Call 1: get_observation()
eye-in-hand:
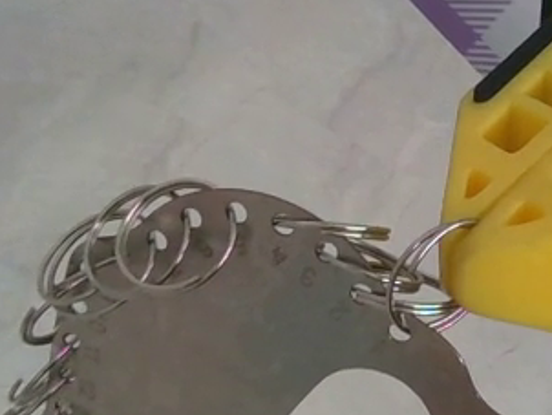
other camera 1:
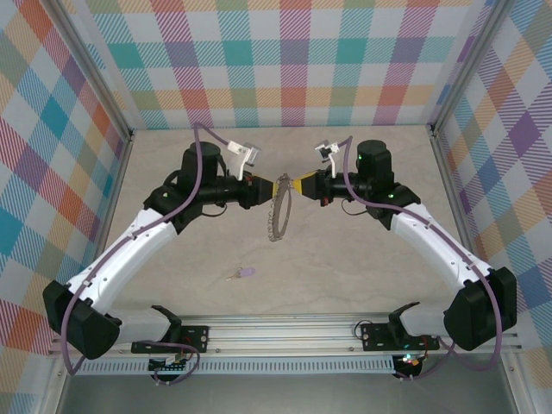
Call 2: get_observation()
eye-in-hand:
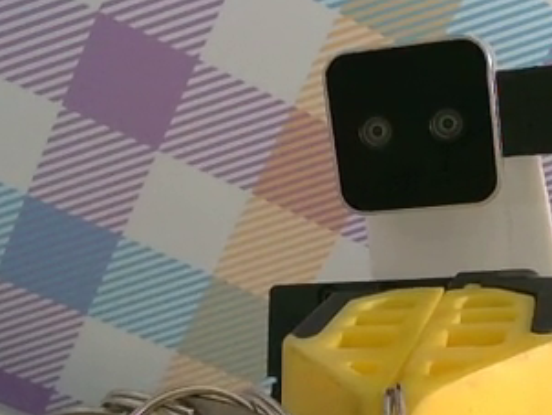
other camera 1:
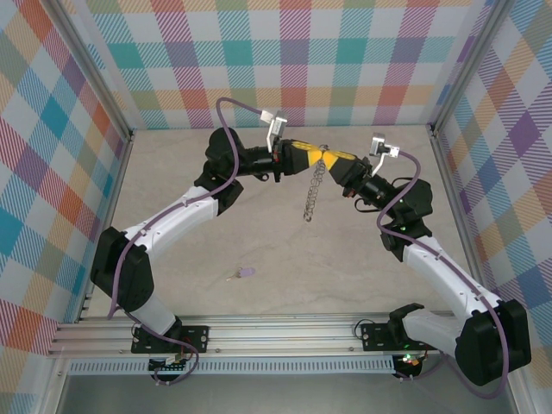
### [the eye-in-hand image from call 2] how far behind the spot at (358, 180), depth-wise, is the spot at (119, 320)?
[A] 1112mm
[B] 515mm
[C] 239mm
B

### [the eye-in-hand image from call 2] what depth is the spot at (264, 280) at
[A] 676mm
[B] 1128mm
A

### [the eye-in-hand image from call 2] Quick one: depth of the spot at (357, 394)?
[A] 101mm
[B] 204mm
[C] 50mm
A

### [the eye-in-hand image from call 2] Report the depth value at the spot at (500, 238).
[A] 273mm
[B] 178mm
B

